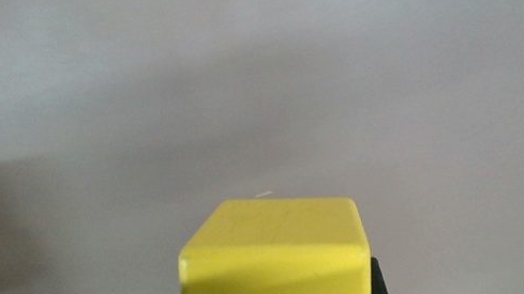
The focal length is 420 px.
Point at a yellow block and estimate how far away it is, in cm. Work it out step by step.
Pixel: (274, 269)
Opposite edges: (181, 290), (370, 290)
Apparent size = 370 - 181 = 189 px
Physical size ≈ 5.2 cm
Depth = focal length * physical size / apparent size = 420 * 5.2 / 189 = 11.6 cm
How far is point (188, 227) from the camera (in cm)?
52.3
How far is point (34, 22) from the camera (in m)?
0.458
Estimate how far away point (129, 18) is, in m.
0.457
